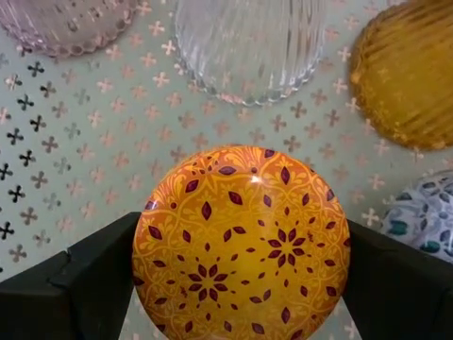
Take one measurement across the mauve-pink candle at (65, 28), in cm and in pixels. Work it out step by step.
Physical size ≈ 5.4 cm
Opposite edges: (5, 28), (125, 28)
Size in pixels = 125 − 5 = 120 px
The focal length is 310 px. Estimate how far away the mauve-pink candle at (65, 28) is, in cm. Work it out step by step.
Distance from the camera = focal length × physical size / size in pixels = 310 × 5.4 / 120 = 13.9 cm
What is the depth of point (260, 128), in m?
0.145
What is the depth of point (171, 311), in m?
0.080
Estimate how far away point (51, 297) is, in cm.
5.5
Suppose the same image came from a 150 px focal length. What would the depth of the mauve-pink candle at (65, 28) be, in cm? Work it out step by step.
Distance from the camera = focal length × physical size / size in pixels = 150 × 5.4 / 120 = 6.8 cm
